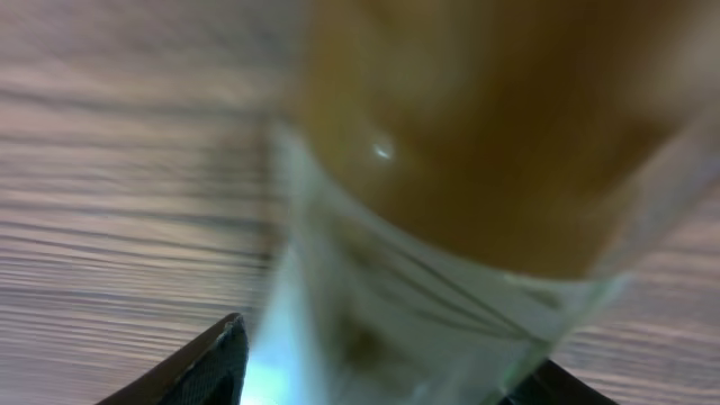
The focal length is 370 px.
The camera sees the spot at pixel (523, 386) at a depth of 6.6 centimeters.
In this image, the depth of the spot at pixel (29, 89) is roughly 8.4 centimeters.
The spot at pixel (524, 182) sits 8.0 centimeters from the camera.
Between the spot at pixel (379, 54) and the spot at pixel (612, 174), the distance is 5.5 centimeters.
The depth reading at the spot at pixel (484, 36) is 6.6 centimeters.
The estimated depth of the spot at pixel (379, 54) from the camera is 7.1 centimeters.
